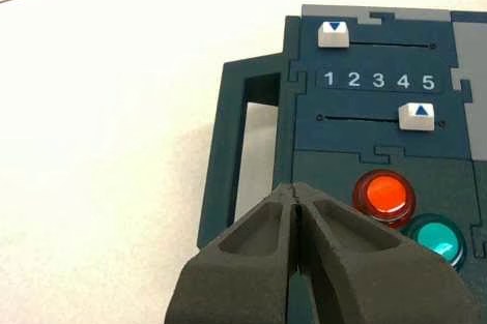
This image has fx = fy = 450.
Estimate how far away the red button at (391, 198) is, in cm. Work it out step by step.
Actual size: about 3.2 cm
Endpoints: (358, 181), (414, 210)
Apparent size = sqrt((414 - 358)^2 + (210 - 181)^2) = 63 px
Depth = focal length * actual size / apparent size = 450 * 3.2 / 63 = 22.9 cm
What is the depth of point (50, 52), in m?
0.348
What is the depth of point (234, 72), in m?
0.281
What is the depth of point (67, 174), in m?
0.299
